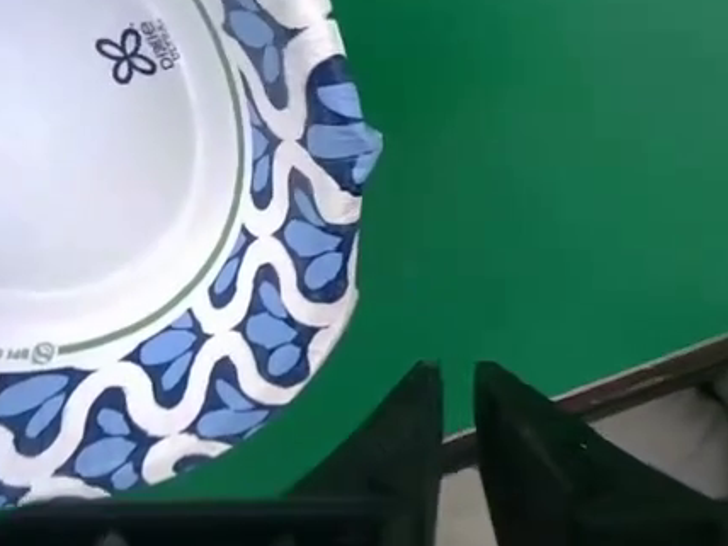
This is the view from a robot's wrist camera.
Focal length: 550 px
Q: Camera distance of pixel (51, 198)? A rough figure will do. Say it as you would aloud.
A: one hundred eighty-two millimetres
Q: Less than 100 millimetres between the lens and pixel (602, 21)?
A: nope
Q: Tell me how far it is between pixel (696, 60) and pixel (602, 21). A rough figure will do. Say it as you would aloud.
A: thirty-four millimetres
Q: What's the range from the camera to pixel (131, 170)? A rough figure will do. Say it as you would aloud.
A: one hundred seventy-eight millimetres
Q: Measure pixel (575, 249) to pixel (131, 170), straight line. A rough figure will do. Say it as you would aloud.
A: one hundred fifty-five millimetres
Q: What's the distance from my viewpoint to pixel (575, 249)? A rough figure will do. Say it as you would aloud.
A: two hundred two millimetres
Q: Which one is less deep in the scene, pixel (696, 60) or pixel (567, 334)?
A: pixel (696, 60)
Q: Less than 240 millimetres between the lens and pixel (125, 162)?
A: yep
